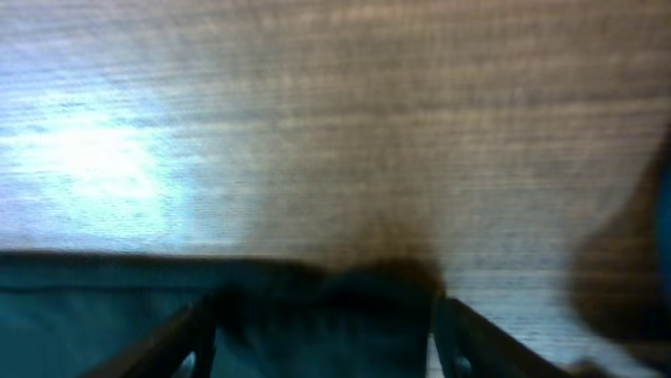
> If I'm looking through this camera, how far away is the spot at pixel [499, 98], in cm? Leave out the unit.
9.0
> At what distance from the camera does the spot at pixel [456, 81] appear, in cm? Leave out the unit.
9.0
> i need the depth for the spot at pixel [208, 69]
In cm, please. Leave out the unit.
9.6
